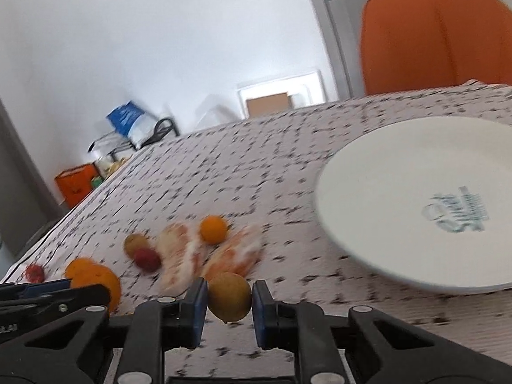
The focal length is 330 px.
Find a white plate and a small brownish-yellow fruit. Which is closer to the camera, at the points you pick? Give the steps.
White plate: at (455, 206), depth: about 20.9 cm
Small brownish-yellow fruit: at (228, 291), depth: about 12.5 cm
Depths: 12.5 < 20.9
Closer to the camera: small brownish-yellow fruit
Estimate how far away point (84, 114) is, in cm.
221.0
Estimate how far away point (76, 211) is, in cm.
48.3
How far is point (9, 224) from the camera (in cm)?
226.8
